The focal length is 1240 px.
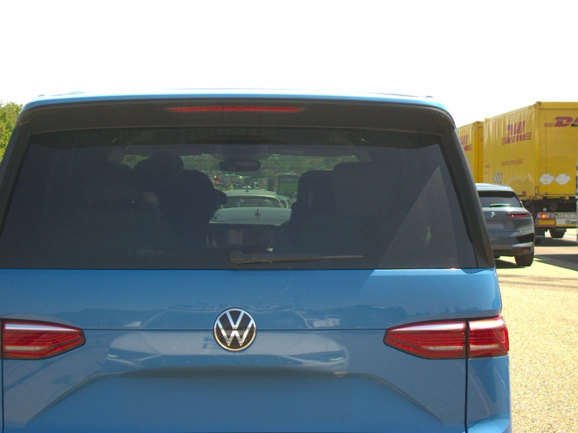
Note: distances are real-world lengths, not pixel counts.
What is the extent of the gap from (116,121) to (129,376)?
2.57ft

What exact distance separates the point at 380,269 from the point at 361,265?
0.22 feet

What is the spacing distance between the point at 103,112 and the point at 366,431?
49.9 inches

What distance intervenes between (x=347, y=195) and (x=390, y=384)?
0.63m

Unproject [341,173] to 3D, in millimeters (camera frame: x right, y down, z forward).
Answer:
(162, -132, 3855)

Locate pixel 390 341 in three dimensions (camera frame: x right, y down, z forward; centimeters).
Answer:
(31, 38, 380)

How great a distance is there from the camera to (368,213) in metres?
3.92

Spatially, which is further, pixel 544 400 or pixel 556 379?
pixel 556 379

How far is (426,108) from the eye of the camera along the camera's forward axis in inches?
170

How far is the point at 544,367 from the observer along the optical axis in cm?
1076

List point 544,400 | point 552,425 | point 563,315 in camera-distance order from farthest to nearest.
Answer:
point 563,315
point 544,400
point 552,425

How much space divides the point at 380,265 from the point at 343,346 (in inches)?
10.8

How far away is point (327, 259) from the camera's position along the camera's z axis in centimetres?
379

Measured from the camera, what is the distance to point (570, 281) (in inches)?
827

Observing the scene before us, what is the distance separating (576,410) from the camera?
342 inches

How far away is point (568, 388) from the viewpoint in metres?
9.64

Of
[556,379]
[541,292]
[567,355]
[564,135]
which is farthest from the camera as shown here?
[564,135]

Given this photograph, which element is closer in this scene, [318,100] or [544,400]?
[318,100]

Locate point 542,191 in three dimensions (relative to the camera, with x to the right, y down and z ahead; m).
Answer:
(7.21, -0.71, 35.29)

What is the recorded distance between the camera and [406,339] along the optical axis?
379 cm

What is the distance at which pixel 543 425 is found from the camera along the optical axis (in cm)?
818

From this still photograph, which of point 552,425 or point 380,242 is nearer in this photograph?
point 380,242

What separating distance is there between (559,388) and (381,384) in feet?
20.3
